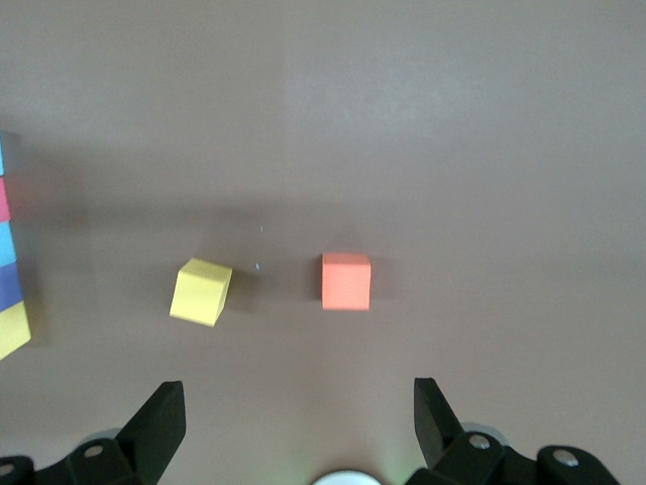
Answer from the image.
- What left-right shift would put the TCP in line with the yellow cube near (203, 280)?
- Looks like 143 mm left.
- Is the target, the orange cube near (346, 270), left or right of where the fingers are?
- Hmm, right.
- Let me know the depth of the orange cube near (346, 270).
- That's 504 mm.
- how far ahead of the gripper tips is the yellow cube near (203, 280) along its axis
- 339 mm along the approach axis.
